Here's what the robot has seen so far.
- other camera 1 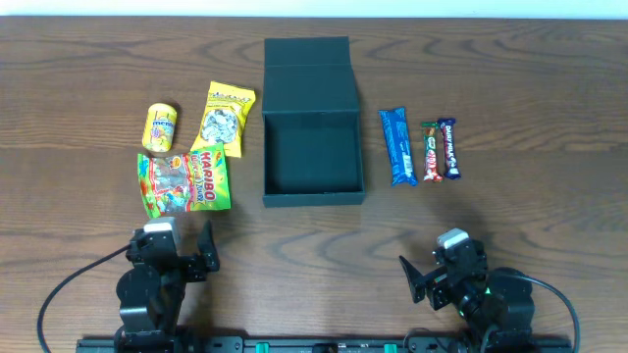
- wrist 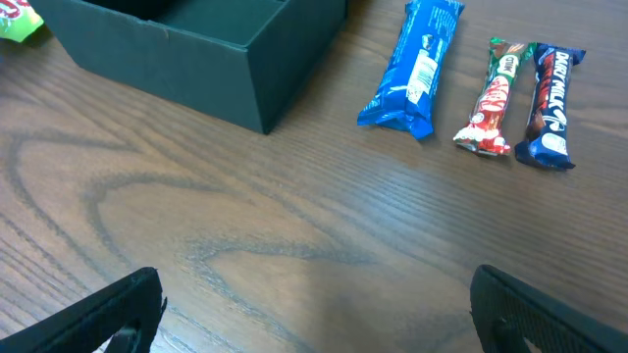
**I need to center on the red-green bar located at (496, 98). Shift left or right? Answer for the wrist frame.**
right

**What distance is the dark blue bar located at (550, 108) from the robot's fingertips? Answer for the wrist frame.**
around 23 centimetres

